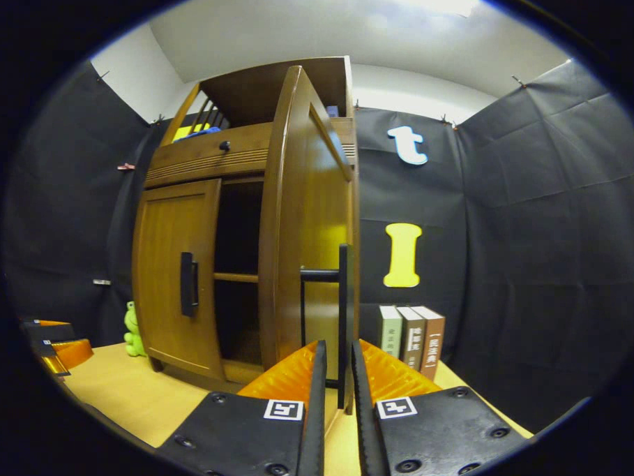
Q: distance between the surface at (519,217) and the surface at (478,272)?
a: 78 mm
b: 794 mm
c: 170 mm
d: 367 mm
d
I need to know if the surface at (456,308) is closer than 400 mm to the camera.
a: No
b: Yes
a
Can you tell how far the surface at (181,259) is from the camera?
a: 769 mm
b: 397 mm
b
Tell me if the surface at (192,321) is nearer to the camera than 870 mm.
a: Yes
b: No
a
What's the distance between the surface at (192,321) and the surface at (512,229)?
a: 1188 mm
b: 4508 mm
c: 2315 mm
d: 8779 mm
a
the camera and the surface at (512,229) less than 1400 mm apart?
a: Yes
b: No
a
